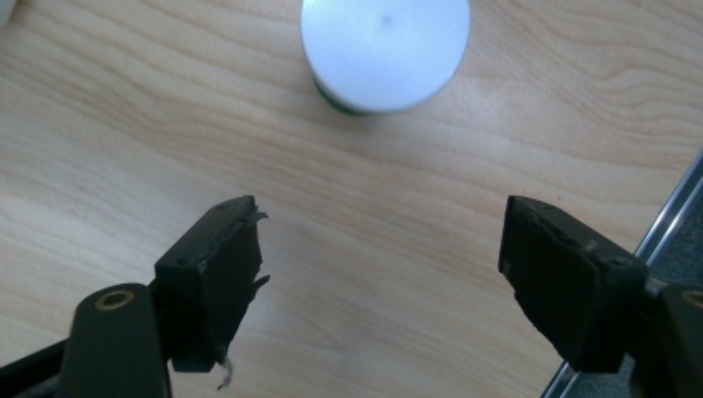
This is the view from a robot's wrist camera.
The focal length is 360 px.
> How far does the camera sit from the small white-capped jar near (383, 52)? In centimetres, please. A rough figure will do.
8 centimetres, roughly.
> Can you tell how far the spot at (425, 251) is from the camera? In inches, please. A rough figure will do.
It's about 6 inches away.
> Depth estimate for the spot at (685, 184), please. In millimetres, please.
Roughly 154 millimetres from the viewpoint.
